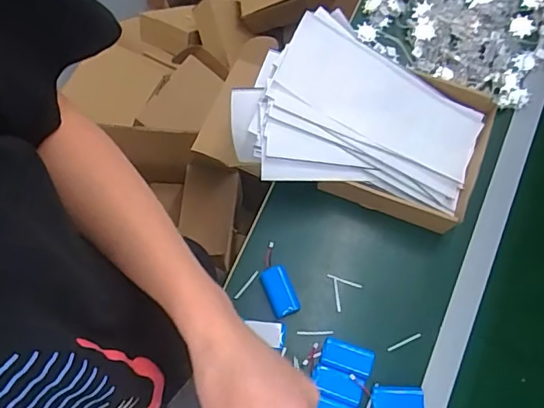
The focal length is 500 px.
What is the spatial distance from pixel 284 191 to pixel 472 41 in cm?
37.7

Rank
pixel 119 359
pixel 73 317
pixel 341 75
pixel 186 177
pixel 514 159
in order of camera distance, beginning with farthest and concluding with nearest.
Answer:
pixel 186 177 > pixel 514 159 > pixel 341 75 > pixel 119 359 > pixel 73 317

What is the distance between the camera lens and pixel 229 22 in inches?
45.50

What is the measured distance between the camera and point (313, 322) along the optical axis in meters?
0.69

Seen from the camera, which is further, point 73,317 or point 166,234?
point 166,234

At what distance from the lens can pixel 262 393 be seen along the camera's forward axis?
333 mm

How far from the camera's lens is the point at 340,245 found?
71.6cm

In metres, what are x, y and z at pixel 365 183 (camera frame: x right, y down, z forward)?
(0.125, -0.027, 0.672)

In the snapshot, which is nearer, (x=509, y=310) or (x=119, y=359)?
(x=119, y=359)

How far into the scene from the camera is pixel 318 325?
684 millimetres

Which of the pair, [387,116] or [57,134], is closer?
[57,134]

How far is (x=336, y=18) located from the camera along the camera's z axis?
69.9 centimetres

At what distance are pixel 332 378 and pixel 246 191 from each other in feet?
1.97

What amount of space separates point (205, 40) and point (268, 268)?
0.71 m

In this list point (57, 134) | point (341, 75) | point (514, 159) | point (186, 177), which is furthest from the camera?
point (186, 177)

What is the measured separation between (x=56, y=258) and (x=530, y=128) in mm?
726

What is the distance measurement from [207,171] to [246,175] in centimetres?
18.7

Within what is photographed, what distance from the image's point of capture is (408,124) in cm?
67.0

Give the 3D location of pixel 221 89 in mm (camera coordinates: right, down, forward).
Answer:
(-102, -232, 1023)

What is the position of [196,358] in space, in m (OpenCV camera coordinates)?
(-0.054, 0.109, 0.353)

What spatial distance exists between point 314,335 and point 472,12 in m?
0.56

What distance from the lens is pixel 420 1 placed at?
32.06 inches

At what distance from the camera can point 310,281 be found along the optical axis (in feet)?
2.30
